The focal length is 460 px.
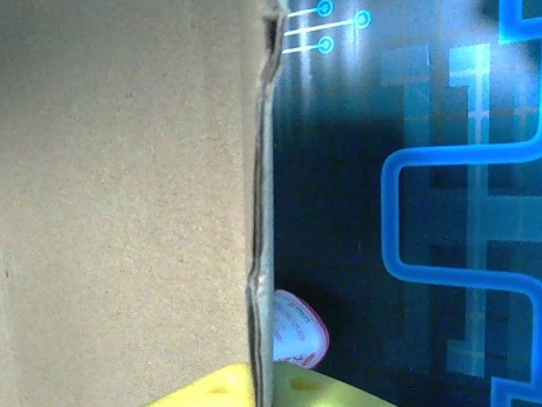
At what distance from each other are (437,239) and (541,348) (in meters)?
0.13

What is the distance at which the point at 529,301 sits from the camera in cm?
41.4

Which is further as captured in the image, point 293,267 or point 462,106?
point 293,267

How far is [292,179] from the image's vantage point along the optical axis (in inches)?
20.24

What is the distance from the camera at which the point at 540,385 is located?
416 millimetres

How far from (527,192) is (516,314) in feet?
0.37

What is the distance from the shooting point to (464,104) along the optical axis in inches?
16.67

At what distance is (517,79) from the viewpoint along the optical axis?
40.2cm

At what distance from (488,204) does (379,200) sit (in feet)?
0.33

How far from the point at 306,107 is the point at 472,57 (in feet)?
0.54

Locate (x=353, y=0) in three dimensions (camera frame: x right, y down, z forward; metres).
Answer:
(0.081, -0.200, 0.461)

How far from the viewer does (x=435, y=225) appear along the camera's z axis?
44.7 centimetres

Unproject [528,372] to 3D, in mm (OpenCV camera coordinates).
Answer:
(235, 154, 420)

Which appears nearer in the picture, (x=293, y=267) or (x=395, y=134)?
(x=395, y=134)

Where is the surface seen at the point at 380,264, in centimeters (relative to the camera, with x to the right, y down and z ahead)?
(11.2, 6.3, 47.6)

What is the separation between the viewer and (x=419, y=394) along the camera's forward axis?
18.53 inches

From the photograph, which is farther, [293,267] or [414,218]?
[293,267]

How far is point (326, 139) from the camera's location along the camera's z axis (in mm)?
490

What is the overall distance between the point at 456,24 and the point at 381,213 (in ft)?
0.61

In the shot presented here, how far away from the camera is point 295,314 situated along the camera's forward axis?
0.47m

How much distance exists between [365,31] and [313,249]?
231 mm
